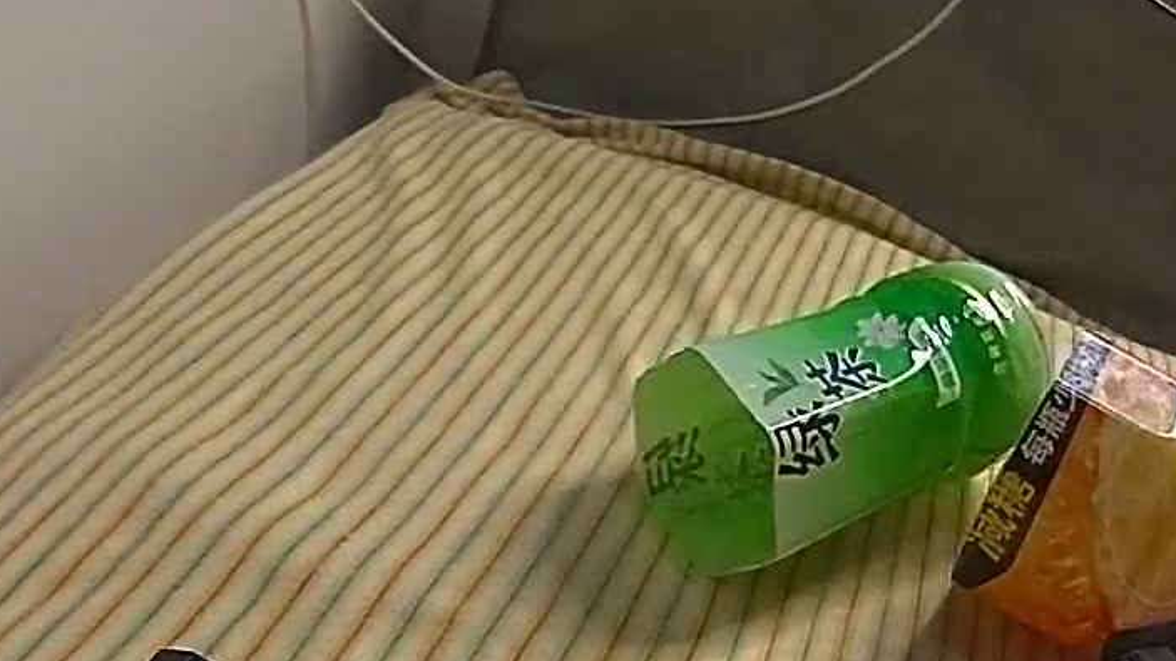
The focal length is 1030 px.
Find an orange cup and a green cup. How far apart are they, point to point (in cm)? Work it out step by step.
Orange cup: at (1151, 504), depth ≈ 22.6 cm
Green cup: at (833, 412), depth ≈ 24.6 cm
Difference in the image plane ≈ 7.9 cm
Depth difference = 24.6 − 22.6 = 2.0 cm
Total distance = √(difference in the image plane² + depth difference²) = √(7.9² + 2.0²) = 8.1 cm
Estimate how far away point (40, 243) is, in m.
0.315
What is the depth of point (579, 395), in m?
0.315
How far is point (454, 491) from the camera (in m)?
0.271
